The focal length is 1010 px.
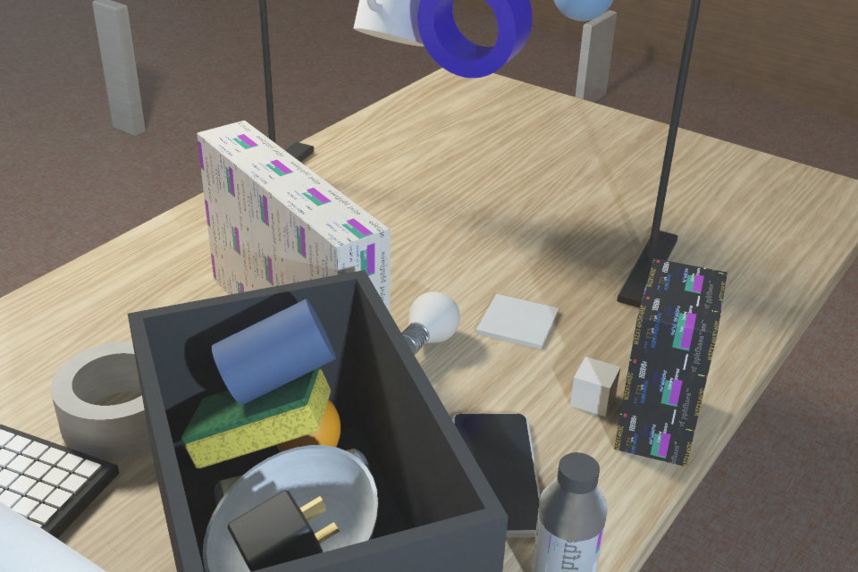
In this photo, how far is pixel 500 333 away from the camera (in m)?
1.073

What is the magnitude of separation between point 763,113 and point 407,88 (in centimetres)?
224.0

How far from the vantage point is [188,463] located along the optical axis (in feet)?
2.964

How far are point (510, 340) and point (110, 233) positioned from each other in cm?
192.9

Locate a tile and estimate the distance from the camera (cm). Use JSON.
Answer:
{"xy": [517, 321], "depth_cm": 109.3}

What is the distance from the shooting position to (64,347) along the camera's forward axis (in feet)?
3.427

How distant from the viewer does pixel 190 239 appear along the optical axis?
1.225m

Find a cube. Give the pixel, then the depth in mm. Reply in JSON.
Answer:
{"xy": [594, 386], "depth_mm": 963}

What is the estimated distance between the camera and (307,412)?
30.26 inches

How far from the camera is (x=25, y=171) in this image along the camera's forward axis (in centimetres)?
301.5

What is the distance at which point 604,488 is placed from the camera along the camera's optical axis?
897 millimetres

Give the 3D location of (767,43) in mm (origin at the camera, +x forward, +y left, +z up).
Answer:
(3532, -1186, 851)

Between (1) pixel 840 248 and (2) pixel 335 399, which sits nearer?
(2) pixel 335 399

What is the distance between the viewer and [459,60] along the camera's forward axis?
3.615 feet

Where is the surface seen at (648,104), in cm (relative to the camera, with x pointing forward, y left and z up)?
(353.4, -77.0, 63.8)

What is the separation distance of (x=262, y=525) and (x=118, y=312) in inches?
19.74

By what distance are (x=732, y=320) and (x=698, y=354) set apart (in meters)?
0.283

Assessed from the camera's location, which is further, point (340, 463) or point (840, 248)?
point (840, 248)

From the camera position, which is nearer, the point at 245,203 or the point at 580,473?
the point at 580,473
